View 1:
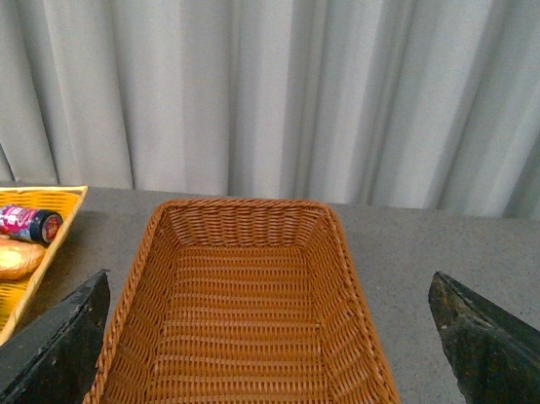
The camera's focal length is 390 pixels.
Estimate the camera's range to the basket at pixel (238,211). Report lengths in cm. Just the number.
53.7
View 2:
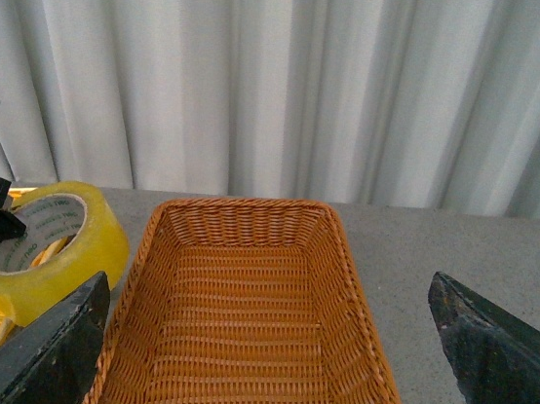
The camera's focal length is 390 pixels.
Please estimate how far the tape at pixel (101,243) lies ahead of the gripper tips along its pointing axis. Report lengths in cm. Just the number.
18.2
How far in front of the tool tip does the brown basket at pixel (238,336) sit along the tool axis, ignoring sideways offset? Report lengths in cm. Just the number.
20.5
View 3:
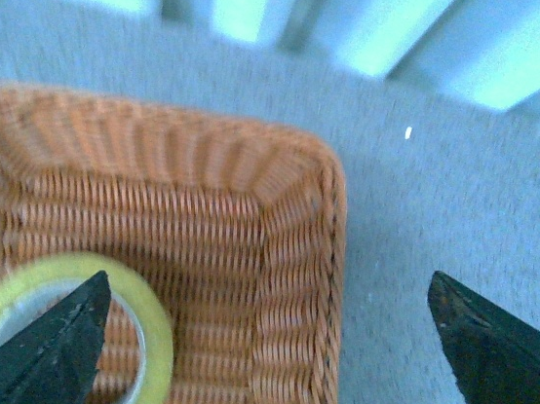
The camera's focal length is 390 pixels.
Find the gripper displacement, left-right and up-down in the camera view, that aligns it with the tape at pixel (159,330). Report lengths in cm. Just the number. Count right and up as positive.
[-4.6, -10.0]
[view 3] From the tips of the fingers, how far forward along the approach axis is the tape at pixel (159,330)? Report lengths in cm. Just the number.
7.0
